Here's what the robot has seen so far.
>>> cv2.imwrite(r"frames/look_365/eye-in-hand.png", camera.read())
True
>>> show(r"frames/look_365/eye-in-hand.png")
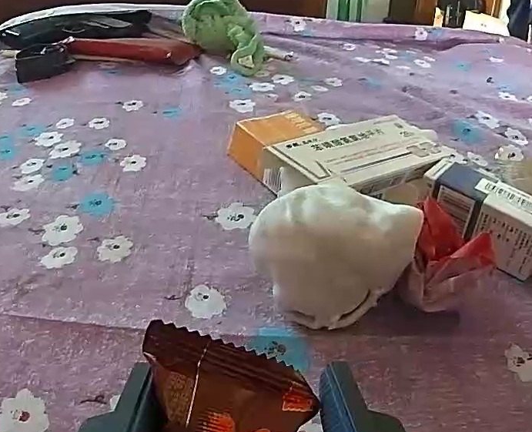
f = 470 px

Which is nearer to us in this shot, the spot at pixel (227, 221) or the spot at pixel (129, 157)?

The spot at pixel (227, 221), it seems.

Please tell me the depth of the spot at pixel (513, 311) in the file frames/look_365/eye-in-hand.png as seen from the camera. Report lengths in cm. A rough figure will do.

The depth is 21 centimetres.

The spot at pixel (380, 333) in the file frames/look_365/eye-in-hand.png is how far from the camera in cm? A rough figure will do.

Maybe 20 centimetres.

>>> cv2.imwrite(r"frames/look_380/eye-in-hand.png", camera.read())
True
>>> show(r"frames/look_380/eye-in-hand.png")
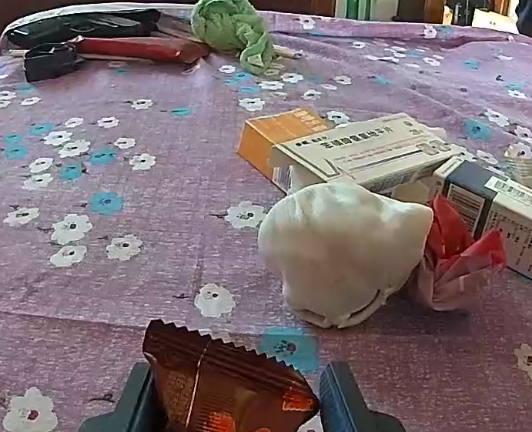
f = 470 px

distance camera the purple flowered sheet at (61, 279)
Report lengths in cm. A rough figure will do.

Approximately 21 centimetres.

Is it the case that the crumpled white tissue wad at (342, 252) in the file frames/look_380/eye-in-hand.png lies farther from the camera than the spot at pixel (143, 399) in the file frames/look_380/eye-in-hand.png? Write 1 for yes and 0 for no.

1

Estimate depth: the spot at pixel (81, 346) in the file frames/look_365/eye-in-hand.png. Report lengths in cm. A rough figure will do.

18 centimetres or so.

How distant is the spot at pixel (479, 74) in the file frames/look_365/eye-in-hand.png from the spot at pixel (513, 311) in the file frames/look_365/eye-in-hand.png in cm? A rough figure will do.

Around 46 centimetres.

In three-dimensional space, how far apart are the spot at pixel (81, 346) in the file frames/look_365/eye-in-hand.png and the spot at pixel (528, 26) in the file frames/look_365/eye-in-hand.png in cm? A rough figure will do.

Around 319 centimetres, point to point.

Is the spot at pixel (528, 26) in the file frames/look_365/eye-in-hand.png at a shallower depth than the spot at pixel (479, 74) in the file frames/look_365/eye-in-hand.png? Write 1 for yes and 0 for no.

0

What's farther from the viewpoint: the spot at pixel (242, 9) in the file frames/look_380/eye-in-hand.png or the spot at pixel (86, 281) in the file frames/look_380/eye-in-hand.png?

Probably the spot at pixel (242, 9) in the file frames/look_380/eye-in-hand.png.

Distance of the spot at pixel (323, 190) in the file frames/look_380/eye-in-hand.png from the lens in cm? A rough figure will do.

That's 19 centimetres.

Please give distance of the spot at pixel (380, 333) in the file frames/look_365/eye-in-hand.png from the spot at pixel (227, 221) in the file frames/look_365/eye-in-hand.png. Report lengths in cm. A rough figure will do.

~10 centimetres

